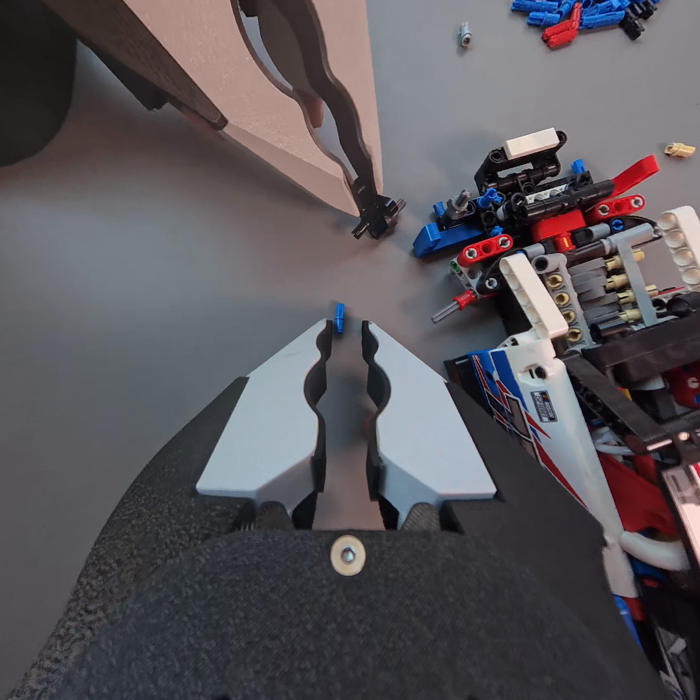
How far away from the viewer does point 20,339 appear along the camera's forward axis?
0.492 ft

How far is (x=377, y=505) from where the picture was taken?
0.494 ft

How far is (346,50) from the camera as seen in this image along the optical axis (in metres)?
0.097

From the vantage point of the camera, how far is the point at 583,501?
0.108 metres

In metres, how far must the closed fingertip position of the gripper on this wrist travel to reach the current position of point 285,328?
0.034

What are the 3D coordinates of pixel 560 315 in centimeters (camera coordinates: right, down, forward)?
(8.2, -1.3, 11.4)

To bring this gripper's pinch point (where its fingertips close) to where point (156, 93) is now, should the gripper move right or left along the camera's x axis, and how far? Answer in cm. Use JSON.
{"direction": "left", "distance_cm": 6.6}

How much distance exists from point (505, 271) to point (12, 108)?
0.249 m

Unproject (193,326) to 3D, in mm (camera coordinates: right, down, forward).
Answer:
(-82, -12, 153)

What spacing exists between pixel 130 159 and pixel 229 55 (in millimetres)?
111

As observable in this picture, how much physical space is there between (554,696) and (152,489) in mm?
74

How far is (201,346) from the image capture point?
153 mm

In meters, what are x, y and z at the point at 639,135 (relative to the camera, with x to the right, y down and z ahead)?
(0.163, -0.121, 0.165)

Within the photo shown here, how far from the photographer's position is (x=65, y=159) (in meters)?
0.155

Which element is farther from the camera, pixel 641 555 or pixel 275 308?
pixel 275 308

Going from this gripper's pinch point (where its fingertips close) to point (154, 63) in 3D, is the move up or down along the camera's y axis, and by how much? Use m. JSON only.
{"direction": "up", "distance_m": 0.062}

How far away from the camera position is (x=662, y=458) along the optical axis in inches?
3.57

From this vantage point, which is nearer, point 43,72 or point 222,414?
point 222,414

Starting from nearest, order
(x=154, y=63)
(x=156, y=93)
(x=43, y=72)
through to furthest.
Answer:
(x=154, y=63), (x=156, y=93), (x=43, y=72)

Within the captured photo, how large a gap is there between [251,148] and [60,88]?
0.472ft

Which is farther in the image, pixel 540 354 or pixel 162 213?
pixel 162 213

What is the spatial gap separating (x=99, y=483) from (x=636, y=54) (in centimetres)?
37.4

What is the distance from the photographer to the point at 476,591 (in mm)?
45

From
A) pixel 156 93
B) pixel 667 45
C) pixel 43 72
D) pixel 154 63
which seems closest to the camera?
pixel 154 63

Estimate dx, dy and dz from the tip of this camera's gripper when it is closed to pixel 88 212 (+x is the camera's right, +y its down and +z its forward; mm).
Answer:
(-138, -58, 2)

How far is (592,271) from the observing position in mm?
128

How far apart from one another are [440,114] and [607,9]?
0.363ft
